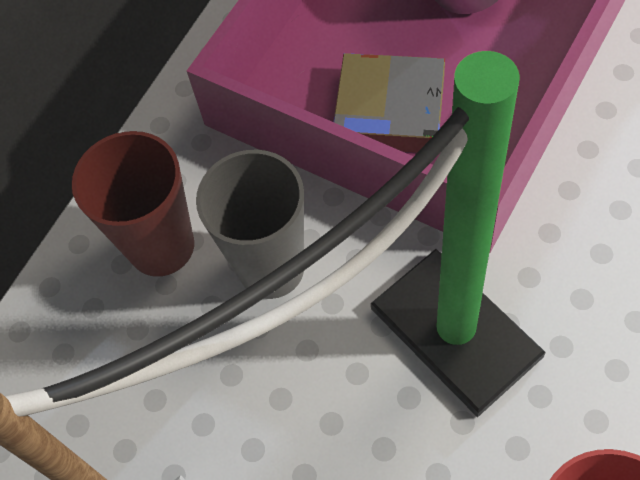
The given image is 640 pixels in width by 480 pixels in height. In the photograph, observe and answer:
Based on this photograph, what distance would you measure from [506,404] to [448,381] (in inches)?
1.75

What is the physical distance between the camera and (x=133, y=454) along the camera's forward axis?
67.9 centimetres

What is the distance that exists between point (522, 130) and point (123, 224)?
0.330 m

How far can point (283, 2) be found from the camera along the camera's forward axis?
81.6 cm

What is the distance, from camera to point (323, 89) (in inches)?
31.66

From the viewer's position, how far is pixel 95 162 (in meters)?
0.679

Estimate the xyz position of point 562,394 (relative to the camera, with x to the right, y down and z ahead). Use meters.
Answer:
(0.170, 0.109, 0.674)

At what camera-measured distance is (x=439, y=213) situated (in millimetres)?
716

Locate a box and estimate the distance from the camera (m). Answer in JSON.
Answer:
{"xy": [391, 98], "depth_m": 0.764}

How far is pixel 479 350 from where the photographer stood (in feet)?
2.223

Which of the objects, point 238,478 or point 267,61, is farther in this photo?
point 267,61

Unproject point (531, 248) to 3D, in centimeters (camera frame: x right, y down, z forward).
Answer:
(16.0, 0.6, 72.6)

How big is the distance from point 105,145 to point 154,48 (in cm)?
42.0

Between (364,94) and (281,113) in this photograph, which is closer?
(281,113)

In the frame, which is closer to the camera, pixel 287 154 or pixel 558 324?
pixel 558 324

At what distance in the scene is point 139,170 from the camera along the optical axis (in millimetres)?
708

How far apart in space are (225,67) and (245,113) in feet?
0.170

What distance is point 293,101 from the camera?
0.801 m
